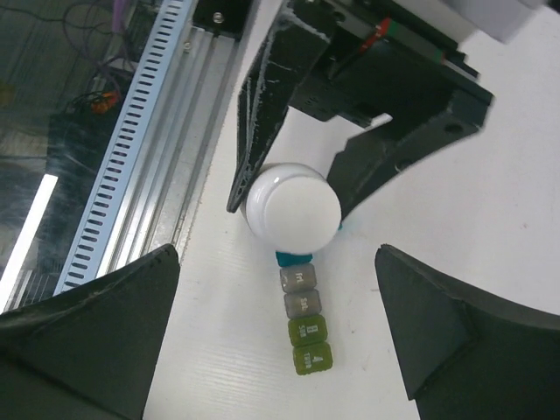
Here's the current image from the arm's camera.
Seen from the camera, the cap at column 292, row 207 lies at a depth of 16.2 cm.
Straight-line distance, the cap at column 292, row 207 to the surface at column 30, row 275: 37.0 cm.
The surface at column 417, row 339 lies at a distance from the surface at column 155, row 336 of about 9.1 cm.
The surface at column 408, row 380 and the surface at column 164, row 73 sit about 44.8 cm from each other.
The camera depth at the surface at column 137, row 58 is 44.3 cm.
Looking through the camera, the surface at column 408, row 380 is about 11.5 cm away.
